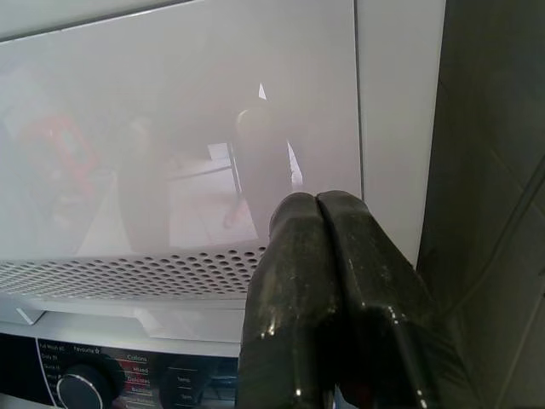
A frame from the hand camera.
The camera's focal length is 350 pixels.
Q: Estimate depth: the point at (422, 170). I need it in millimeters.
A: Approximately 130 mm.
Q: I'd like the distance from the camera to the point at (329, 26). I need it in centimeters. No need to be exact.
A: Approximately 9 cm.
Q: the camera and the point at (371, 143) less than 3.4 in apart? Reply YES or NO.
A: NO.
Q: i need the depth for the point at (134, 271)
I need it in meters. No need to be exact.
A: Approximately 0.21 m.
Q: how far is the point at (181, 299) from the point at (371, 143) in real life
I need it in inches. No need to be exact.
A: Approximately 7 in.
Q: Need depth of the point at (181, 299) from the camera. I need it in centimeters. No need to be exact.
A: Approximately 24 cm.
